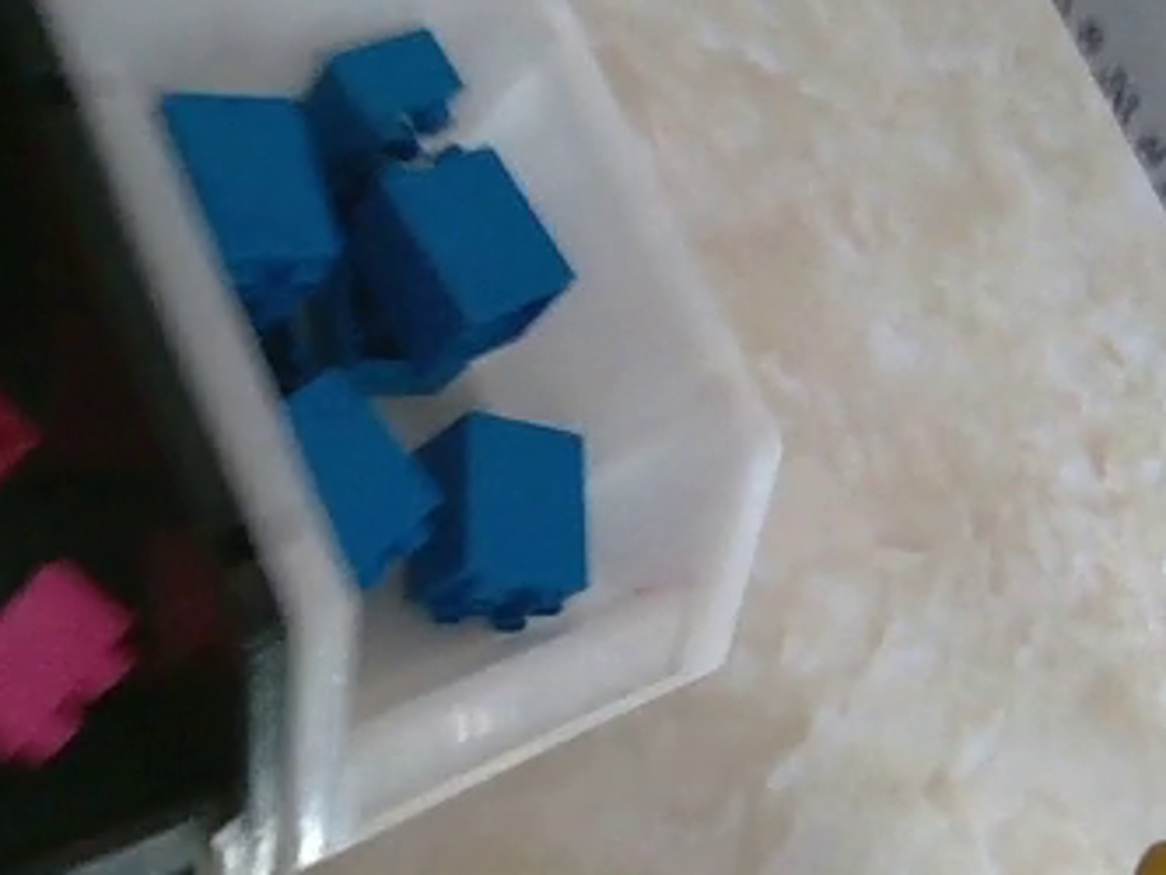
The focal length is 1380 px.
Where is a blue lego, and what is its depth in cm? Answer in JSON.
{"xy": [502, 558], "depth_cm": 30.7}
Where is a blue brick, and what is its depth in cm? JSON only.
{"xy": [246, 145], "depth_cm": 28.7}
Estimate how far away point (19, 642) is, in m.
0.254
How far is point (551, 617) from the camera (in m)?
0.322
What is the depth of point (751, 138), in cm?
44.9
